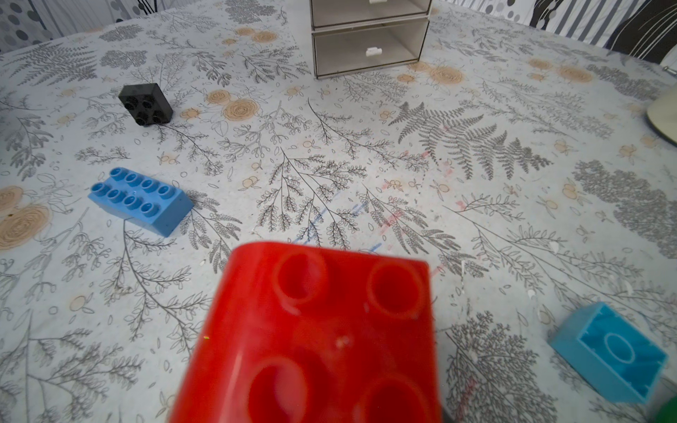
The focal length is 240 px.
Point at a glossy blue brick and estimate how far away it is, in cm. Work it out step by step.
Position in the image: (135, 197)
Endpoints: (131, 221), (150, 178)
Apparent size = √((150 − 131)² + (221 − 178)²) = 47 px
Physical size ≈ 3.4 cm
Distance from the camera = focal length × physical size ÷ apparent size = 240 × 3.4 ÷ 47 = 17.4 cm
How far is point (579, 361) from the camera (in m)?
0.129
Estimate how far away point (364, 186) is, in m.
0.210
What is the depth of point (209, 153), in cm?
23.3
